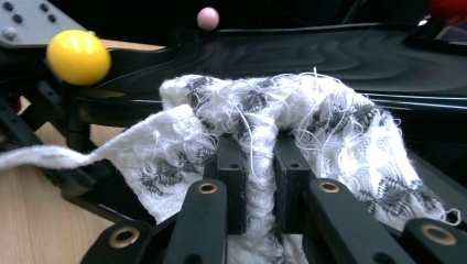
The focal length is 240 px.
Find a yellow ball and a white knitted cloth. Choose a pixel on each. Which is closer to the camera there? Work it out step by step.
Yellow ball: pixel (78, 56), depth ≈ 14.2 cm
White knitted cloth: pixel (346, 132), depth ≈ 9.6 cm
Compare the depths: 9.6 < 14.2
Answer: white knitted cloth
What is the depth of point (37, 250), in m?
0.170
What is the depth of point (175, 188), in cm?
9.5
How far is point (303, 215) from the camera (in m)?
0.075
